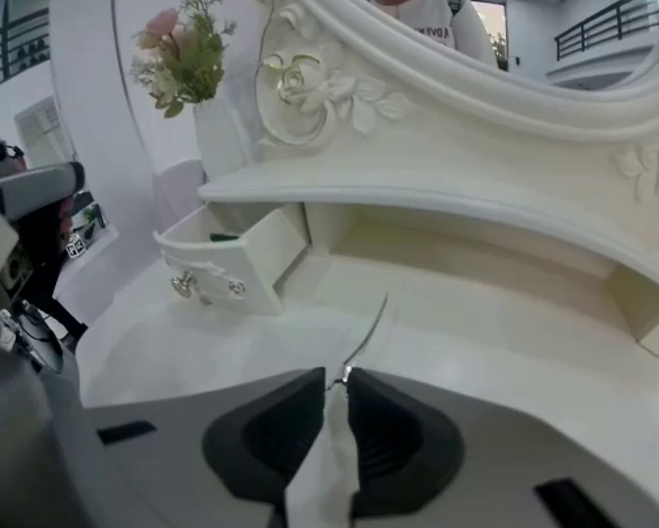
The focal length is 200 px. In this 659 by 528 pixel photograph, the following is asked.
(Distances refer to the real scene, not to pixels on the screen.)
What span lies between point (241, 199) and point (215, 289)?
0.291 feet

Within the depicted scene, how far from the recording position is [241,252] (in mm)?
128

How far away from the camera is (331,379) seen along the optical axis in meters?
0.13

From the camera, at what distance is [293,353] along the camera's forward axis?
0.14 meters

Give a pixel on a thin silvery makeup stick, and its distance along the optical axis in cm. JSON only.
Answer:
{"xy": [364, 344], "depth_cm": 13.8}

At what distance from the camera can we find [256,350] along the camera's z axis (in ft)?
0.48

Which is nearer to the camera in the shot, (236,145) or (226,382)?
(226,382)

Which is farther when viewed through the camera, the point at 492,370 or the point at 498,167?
the point at 498,167

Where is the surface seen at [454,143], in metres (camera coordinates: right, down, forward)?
(0.128, -0.128, 0.166)

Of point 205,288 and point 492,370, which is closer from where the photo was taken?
point 492,370

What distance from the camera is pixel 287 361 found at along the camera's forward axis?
13.6cm

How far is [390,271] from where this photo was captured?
19.2cm

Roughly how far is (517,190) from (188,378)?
0.31m

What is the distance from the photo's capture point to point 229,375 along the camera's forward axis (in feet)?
0.43

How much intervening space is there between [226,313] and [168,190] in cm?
64.4

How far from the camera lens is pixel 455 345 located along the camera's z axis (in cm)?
12.3

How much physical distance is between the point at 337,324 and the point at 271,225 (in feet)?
0.33

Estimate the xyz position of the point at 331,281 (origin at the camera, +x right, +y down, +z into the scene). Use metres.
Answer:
(0.002, 0.017, 0.194)
